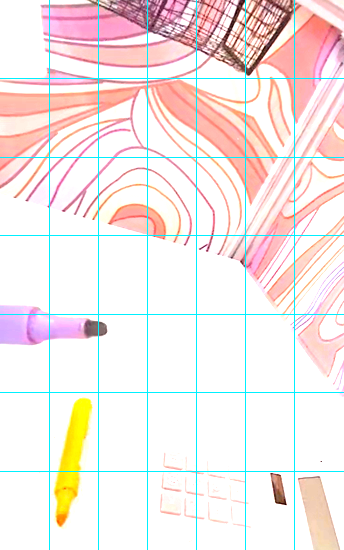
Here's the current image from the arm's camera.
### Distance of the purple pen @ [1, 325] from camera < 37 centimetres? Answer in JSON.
{"answer": true}

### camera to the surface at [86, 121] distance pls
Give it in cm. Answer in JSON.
{"answer_cm": 75.1}

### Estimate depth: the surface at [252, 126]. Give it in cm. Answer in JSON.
{"answer_cm": 81.0}

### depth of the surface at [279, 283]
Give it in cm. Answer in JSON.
{"answer_cm": 80.9}

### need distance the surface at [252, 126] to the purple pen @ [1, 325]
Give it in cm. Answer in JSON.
{"answer_cm": 70.4}

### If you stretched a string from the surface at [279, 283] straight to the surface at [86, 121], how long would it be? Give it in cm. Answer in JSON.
{"answer_cm": 36.7}

